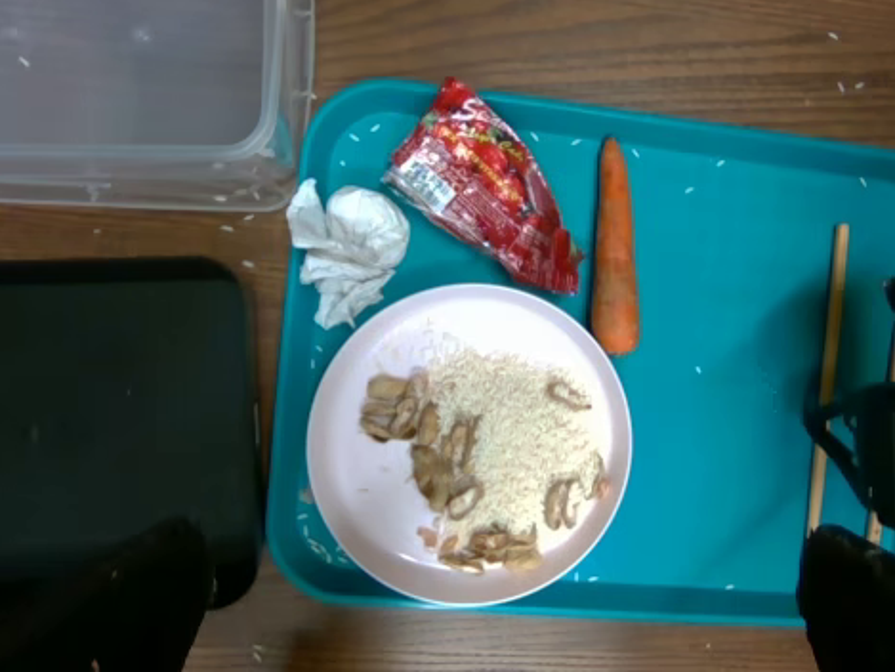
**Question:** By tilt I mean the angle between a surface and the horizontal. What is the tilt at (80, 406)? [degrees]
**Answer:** 1°

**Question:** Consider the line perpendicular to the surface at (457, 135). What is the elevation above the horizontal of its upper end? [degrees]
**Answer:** 72°

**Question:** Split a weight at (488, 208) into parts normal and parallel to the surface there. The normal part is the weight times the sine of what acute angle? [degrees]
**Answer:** 79°

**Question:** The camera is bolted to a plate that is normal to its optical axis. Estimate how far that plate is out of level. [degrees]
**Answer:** 2°

